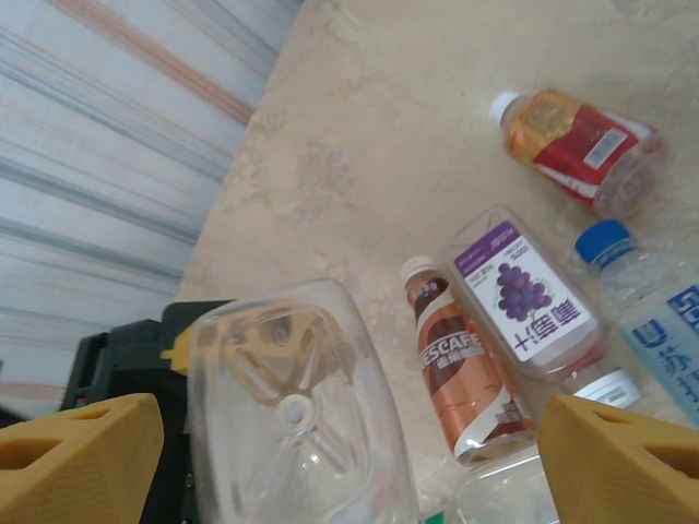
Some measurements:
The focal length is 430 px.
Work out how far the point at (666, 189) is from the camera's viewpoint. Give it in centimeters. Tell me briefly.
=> The scene depth at the point at (666, 189) is 29.7 centimetres.
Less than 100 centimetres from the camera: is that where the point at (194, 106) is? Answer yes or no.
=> yes
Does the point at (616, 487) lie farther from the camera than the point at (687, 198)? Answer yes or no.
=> no
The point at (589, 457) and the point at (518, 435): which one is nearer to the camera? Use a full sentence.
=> Of the point at (589, 457) and the point at (518, 435), the one in front from the camera's view is the point at (589, 457).
